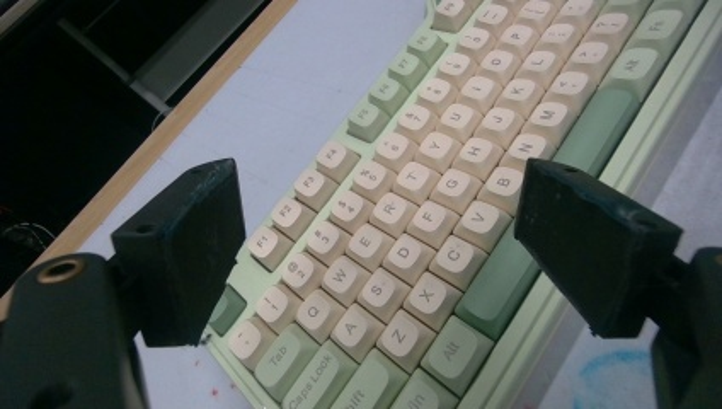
**Question:** How far is the surface at [644, 271] located from the surface at [125, 292]? (Unit: millimetres) Leave out the unit.
**Answer:** 99

**Question:** What's the camera depth reading for the surface at [191, 191]? (Unit: millimetres) Leave out the unit.
**Answer:** 84

**Question:** Quick one: depth of the surface at [644, 271]? (Unit: millimetres) Leave out the unit.
**Answer:** 71

**Question:** How far away from the viewer does the surface at [125, 292] sit? (Unit: millimetres) Leave out the unit.
**Answer:** 67

**Question:** Please compute the straight-line distance between the surface at [150, 242] and the surface at [184, 184]. (Unit: millimetres) Leave out the unit.
**Answer:** 23

**Question:** What distance separates the surface at [184, 184] from the camera? (Unit: millimetres) Leave out the unit.
**Answer:** 88

**Question:** Depth reading at the surface at [150, 242]? (Unit: millimetres) Leave out the unit.
**Answer:** 69

**Question:** If you measured straight from the surface at [19, 324] to the surface at [152, 264] with a ruler, what would you get? (Unit: millimetres) Leave out the unit.
**Answer:** 20

